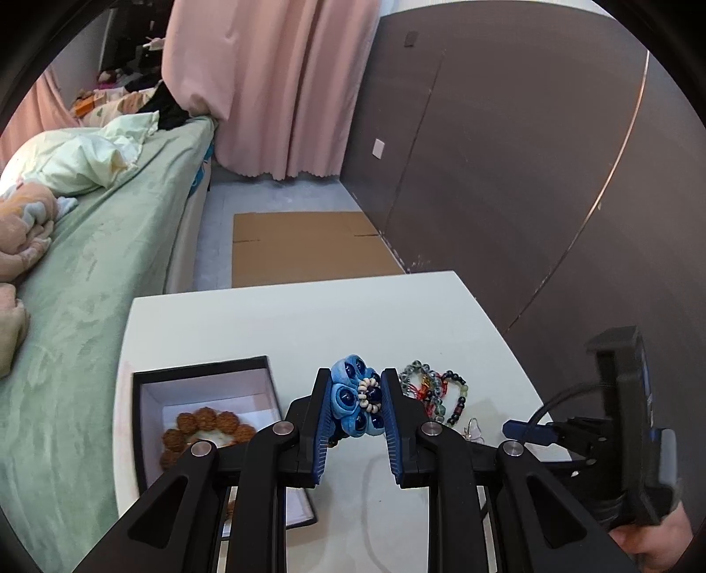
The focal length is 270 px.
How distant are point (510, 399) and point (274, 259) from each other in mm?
930

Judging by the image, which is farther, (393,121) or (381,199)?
(381,199)

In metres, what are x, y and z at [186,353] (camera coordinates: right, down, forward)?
(-0.158, 0.043, 0.216)

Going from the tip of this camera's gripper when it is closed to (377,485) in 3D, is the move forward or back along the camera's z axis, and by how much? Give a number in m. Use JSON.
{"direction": "forward", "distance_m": 0.049}

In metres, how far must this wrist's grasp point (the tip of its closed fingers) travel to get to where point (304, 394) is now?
0.110

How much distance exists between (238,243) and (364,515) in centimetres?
107.3

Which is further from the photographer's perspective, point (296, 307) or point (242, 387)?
point (296, 307)

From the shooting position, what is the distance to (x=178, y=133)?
711mm

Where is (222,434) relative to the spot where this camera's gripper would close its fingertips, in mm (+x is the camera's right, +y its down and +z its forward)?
(-100, 62, 41)

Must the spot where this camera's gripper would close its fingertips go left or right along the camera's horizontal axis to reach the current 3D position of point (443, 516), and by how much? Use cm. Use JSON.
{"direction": "right", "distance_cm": 2.0}

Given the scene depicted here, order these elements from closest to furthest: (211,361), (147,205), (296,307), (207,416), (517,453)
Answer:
1. (517,453)
2. (207,416)
3. (211,361)
4. (296,307)
5. (147,205)

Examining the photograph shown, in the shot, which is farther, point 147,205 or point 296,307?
point 147,205

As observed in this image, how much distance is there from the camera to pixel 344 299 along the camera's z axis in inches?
12.17

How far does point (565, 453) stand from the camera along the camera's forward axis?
0.682 ft

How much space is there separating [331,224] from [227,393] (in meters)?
1.163

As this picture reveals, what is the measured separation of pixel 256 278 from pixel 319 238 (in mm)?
367

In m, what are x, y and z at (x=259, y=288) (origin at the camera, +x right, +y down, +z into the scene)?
(-0.108, -0.020, 0.292)

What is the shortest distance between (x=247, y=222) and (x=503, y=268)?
105.9cm

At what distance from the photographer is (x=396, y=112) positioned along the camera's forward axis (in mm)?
979

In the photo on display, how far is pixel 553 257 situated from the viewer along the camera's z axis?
0.510 m

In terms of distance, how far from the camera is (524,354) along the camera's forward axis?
2.019 ft

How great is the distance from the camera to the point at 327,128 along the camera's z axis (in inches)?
49.97

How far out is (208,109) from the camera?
0.898 m

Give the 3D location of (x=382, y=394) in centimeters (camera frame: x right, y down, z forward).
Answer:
(1.2, 3.8, 11.2)

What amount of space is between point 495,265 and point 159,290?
2.608ft

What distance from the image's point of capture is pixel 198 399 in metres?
0.178

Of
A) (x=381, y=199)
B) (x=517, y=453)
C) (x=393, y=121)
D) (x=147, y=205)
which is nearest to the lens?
(x=517, y=453)
